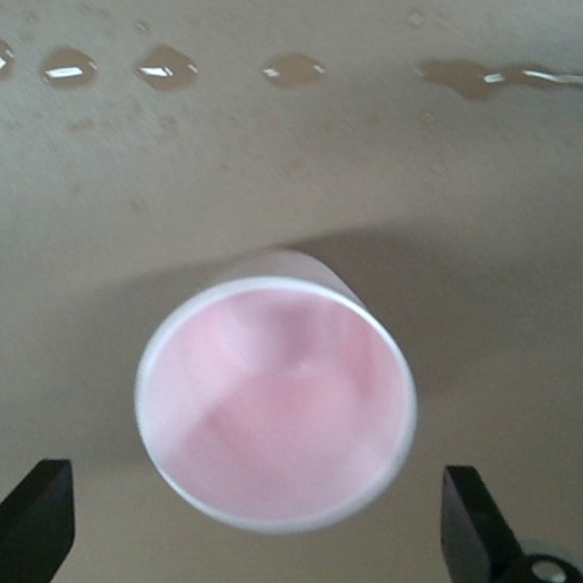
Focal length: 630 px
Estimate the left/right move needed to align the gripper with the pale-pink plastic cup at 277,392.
Right 0.002 m
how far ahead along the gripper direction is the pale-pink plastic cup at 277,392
0.092 m
